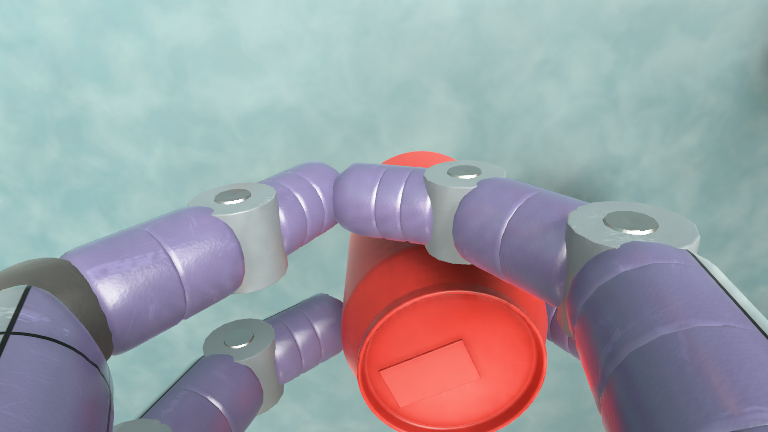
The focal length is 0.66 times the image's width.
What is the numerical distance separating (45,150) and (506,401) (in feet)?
1.594

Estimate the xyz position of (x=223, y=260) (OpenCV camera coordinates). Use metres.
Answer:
(-0.032, 0.009, 0.102)

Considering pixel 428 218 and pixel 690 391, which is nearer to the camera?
pixel 690 391

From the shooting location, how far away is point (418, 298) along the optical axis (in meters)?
0.123

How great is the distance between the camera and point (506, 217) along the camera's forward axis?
0.101m

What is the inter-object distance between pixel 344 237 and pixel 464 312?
0.385 metres

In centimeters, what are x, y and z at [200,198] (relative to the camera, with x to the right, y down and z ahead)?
(-4.1, -0.4, 11.3)

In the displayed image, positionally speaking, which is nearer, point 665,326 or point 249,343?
point 665,326

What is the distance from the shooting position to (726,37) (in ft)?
1.449

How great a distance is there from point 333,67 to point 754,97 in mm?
383

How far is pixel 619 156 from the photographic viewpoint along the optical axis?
19.01 inches

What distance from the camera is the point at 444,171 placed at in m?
0.121

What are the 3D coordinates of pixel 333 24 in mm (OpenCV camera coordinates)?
(-43, -161, 429)

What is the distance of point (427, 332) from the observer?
131 millimetres

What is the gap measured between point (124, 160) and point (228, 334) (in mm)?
395

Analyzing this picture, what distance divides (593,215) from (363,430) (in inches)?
23.09

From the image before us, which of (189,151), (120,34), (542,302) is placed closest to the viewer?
(542,302)

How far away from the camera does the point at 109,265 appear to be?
0.291 ft

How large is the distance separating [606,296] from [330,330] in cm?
9.2

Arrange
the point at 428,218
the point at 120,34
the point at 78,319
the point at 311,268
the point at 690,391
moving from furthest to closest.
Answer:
the point at 311,268
the point at 120,34
the point at 428,218
the point at 78,319
the point at 690,391

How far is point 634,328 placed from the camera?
0.065m

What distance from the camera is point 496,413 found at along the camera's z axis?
14.3 centimetres

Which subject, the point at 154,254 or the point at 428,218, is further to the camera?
the point at 428,218
